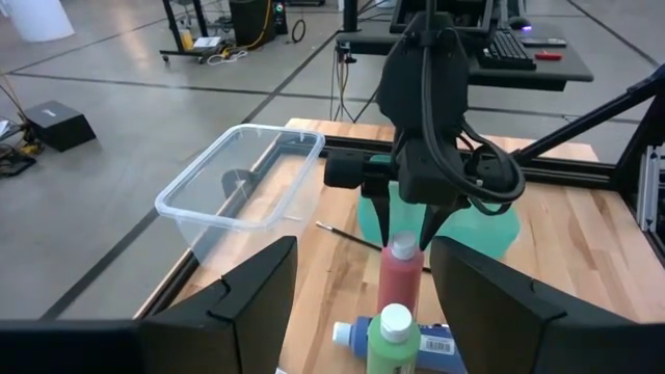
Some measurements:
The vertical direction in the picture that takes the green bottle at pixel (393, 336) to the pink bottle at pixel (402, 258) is up.
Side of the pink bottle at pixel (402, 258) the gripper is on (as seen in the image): left
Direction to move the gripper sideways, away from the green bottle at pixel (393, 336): left.
